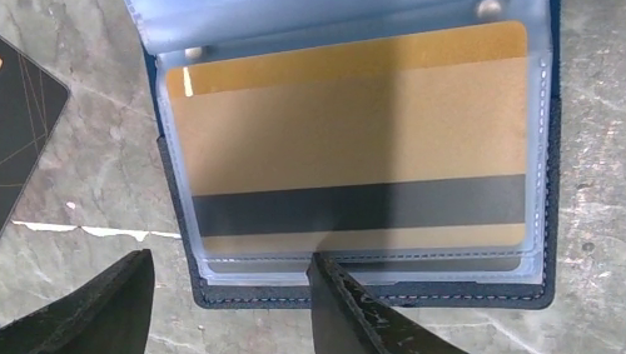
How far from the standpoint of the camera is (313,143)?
137mm

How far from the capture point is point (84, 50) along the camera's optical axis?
15.3 cm

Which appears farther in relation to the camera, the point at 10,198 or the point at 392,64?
the point at 10,198

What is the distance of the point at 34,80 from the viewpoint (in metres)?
0.16

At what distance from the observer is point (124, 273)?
115 millimetres

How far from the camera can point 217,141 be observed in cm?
14.2

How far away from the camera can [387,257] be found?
145 millimetres

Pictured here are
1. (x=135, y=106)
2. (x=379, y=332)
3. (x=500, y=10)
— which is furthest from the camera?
(x=135, y=106)

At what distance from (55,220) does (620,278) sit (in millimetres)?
169

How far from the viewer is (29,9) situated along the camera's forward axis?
0.498ft

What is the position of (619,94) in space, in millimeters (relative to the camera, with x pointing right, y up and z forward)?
(72, 19, 137)

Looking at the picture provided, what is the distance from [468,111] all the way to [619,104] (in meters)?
0.04

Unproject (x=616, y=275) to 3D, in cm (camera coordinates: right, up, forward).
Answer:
(8.0, -2.6, 15.0)

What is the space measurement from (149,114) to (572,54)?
11.1 centimetres

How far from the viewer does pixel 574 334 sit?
157 millimetres

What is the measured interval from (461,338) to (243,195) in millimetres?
78

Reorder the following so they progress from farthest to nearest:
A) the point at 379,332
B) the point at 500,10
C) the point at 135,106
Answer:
the point at 135,106, the point at 500,10, the point at 379,332

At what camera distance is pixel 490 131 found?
0.422 ft

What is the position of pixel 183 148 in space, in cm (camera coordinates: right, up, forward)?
(-3.5, 0.8, 14.4)

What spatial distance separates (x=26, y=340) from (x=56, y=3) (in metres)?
0.11

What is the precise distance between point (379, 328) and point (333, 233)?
0.177ft

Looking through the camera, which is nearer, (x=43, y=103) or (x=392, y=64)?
(x=392, y=64)
